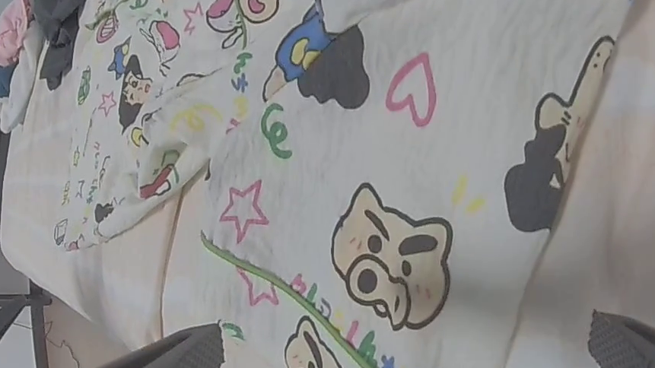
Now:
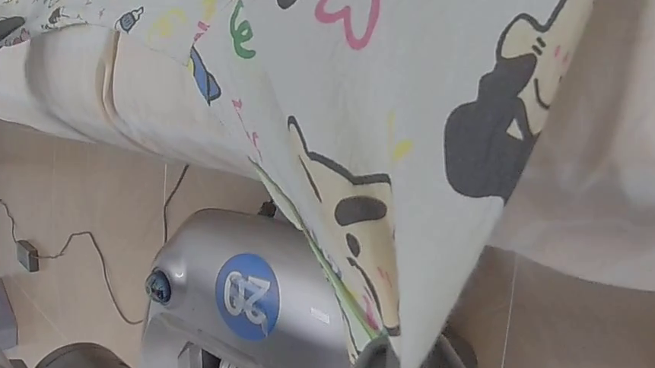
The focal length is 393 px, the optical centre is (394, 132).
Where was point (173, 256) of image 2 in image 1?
out of view
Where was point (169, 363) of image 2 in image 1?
out of view
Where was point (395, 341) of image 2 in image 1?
moved
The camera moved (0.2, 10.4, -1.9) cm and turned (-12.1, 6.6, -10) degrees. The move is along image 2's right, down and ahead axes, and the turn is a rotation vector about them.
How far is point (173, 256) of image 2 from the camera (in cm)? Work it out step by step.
In image 1: out of view, so can't triangulate
Depth ≈ 45.1 cm
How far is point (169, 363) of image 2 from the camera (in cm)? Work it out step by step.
In image 1: out of view, so can't triangulate
Depth ≈ 46.7 cm
